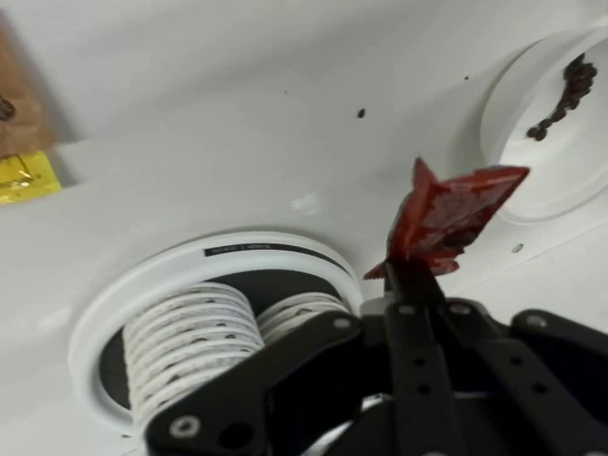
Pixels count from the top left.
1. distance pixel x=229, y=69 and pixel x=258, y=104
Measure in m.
roughly 0.026 m
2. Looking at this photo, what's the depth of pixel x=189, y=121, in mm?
roughly 260 mm
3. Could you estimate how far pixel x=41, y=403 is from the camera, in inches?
roughly 14.9 in
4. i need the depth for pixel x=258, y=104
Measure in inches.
roughly 10.5 in
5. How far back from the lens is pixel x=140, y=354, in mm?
roughly 285 mm
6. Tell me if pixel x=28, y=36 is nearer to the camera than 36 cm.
yes
